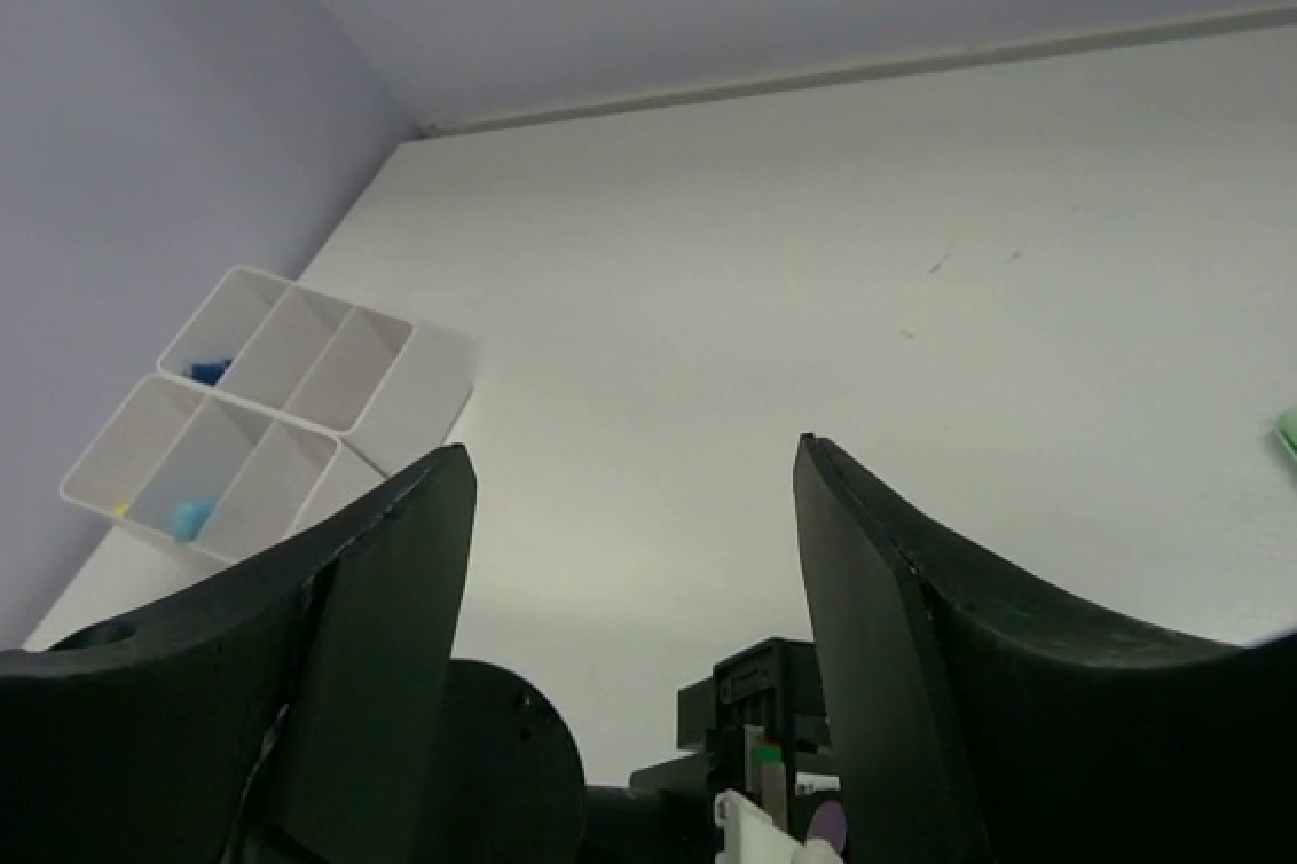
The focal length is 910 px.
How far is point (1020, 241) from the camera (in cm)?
51.6
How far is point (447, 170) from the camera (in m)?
0.902
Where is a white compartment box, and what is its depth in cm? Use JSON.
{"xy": [367, 376], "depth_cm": 63.7}
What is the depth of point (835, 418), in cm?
49.8
